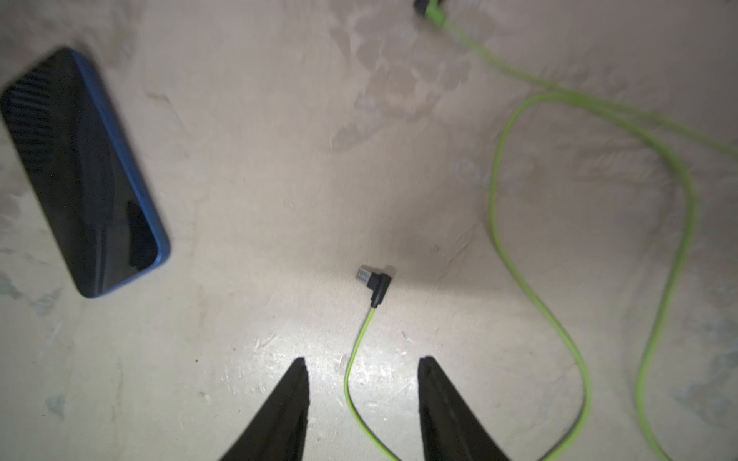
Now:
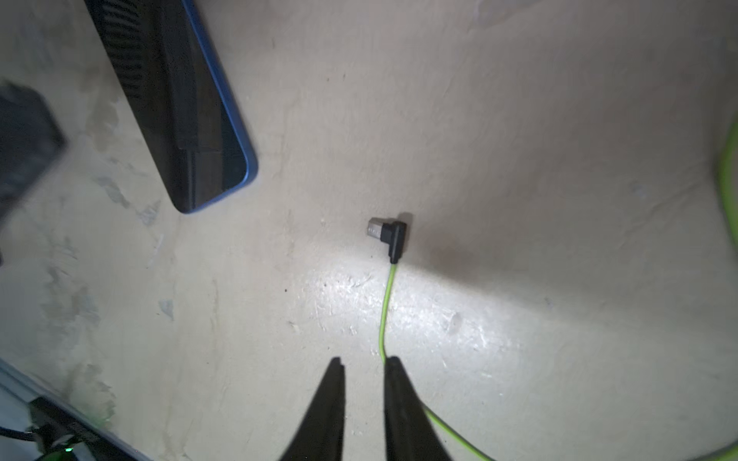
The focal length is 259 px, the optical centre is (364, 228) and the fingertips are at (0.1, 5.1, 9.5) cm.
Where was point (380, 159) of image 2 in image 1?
[275, 238]
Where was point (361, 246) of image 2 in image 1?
[264, 309]
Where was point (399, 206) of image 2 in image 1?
[292, 273]
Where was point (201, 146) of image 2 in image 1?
[115, 218]
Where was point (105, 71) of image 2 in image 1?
[10, 167]
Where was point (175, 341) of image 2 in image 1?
[63, 443]
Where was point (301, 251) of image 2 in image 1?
[212, 320]
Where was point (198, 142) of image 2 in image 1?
[112, 215]
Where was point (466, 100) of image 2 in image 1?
[331, 196]
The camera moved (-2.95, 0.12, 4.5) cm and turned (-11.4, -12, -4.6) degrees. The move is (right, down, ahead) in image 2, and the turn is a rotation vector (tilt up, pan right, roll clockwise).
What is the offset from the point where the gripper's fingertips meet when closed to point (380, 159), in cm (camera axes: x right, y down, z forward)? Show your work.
In image 1: (275, 238)
Lens distortion: small
With the camera's turn undone = (275, 238) rotated by (11.4, 12, 4.6) degrees = (333, 182)
Shift in x = 333 - 380 = -47 px
Pixels from centre = 333 - 364 = -31 px
Depth = (focal length · move right - pixels from centre · move ahead) / shift = (259 · (-2.95) - (-31) · 4.5) / (-47) = (-764.05 - (-139.5)) / (-47) = -624.55 / (-47) = 13.3 cm
Right of the camera ≈ 0.8 cm
Down from the camera ≈ -3.3 cm
Offset = (right, down, depth) - fingertips = (0.8, -3.3, 13.3) - (0.1, 5.1, 9.5) = (0.7, -8.4, 3.8) cm
Is that point where the fingertips would close? no
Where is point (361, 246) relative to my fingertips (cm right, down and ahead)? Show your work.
In image 1: (264, 309)
Lens distortion: small
With the camera's turn undone = (264, 309) rotated by (11.4, 12, 4.6) degrees = (321, 247)
Shift in x = 321 - 361 = -40 px
Pixels from centre = 321 - 364 = -43 px
Depth = (focal length · move right - pixels from centre · move ahead) / shift = (259 · (-2.95) - (-43) · 4.5) / (-40) = (-764.05 - (-193.5)) / (-40) = -570.55 / (-40) = 14.3 cm
Right of the camera = (x - centre x) · depth / focal length = (361 - 364) · 14.3 / 259 = -0.2 cm
Down from the camera = (y - centre y) · depth / focal length = (246 - 228) · 14.3 / 259 = 1.0 cm
Offset = (right, down, depth) - fingertips = (-0.2, 1.0, 14.3) - (0.1, 5.1, 9.5) = (-0.3, -4.1, 4.8) cm
Is that point where the fingertips would close? no
